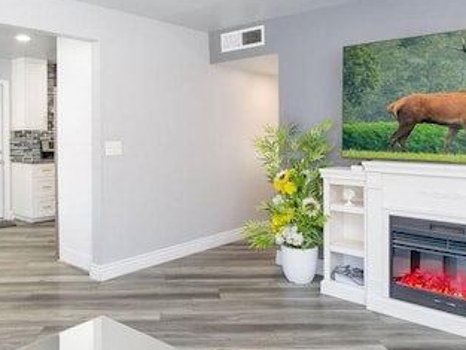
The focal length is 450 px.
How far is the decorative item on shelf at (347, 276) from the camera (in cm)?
364.5
